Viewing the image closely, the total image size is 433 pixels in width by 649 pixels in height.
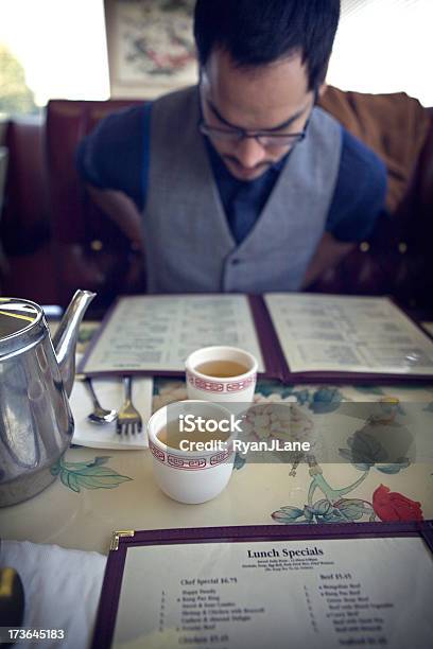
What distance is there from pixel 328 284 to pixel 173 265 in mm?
405

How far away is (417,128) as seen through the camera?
1.01m

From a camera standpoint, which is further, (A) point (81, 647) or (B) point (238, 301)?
(B) point (238, 301)

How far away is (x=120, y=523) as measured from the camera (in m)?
0.42

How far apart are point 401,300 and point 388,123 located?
0.42 m

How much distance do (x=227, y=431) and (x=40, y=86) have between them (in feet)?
3.22

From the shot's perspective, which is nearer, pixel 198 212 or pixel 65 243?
pixel 198 212

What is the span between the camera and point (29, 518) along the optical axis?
42cm

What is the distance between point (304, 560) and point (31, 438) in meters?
0.25

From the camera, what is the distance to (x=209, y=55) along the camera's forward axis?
66 centimetres

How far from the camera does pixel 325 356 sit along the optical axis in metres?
0.67

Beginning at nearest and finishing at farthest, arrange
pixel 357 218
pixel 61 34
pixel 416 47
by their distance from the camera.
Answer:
pixel 416 47 < pixel 61 34 < pixel 357 218

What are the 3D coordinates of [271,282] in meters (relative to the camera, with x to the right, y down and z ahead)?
(0.12, -0.09, 1.01)

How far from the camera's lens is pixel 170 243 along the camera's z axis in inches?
39.1

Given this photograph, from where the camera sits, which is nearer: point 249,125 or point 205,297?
point 249,125

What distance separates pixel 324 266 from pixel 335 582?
83 cm

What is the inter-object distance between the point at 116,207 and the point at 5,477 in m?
0.76

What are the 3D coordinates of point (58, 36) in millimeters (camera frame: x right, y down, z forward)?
(-298, -545, 853)

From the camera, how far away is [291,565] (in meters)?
0.37

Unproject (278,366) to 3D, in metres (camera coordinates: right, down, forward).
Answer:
(0.09, 0.06, 0.64)

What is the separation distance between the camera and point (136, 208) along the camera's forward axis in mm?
1003

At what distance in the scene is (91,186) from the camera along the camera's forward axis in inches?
40.2

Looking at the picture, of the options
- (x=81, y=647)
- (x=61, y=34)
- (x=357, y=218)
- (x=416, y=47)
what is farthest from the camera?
(x=357, y=218)
